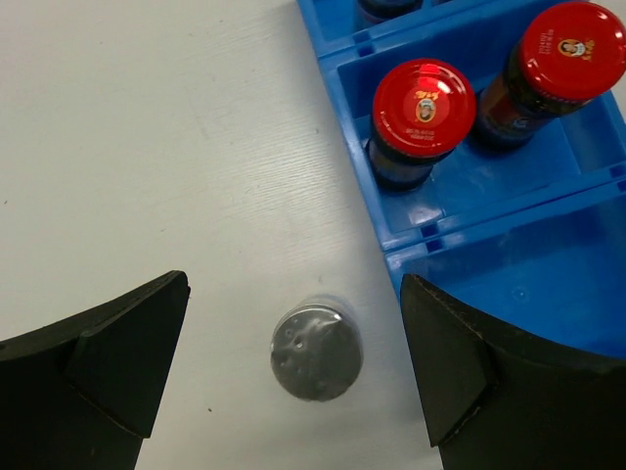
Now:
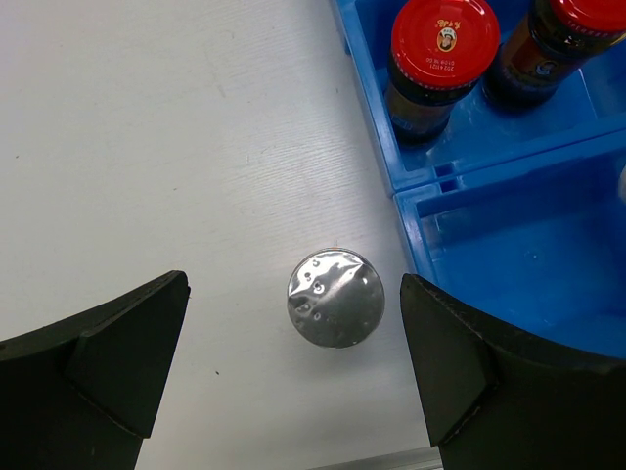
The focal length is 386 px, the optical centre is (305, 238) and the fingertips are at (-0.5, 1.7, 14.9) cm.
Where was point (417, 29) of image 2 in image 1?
[397, 101]
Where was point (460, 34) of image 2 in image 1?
[438, 104]
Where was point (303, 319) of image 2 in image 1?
[285, 373]
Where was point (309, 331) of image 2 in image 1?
[291, 384]
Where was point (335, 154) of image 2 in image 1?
[318, 192]
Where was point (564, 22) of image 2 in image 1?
[535, 89]
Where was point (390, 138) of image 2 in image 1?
[374, 195]
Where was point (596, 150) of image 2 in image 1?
[571, 207]
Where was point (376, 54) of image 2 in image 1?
[358, 107]
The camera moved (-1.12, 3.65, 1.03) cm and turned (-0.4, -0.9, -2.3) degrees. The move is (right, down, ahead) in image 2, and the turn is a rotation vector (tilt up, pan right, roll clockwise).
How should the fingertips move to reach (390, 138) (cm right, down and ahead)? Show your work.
In image 1: (374, 195)
Lens distortion: small
Corrected for the turn = (374, 195) rotated by (0.4, 0.9, 2.3) degrees = (382, 195)
Disparity in y = 195 - 138 = 57 px
Pixels from centre = 195 - 238 = -43 px
Depth = (focal length · move down - pixels from centre · move ahead) / disparity = (386 · 3.65 - (-43) · 1.03) / 57 = (1408.9 - (-44.29)) / 57 = 1453.19 / 57 = 25.5 cm
Right of the camera = (x - centre x) · depth / focal length = (390 - 305) · 25.5 / 386 = 5.6 cm
Down from the camera = (y - centre y) · depth / focal length = (138 - 238) · 25.5 / 386 = -6.6 cm
Offset = (right, down, depth) - fingertips = (5.6, -6.6, 25.5) - (-0.5, 1.7, 14.9) = (6.1, -8.3, 10.6) cm
Would the fingertips close on that exact spot? no
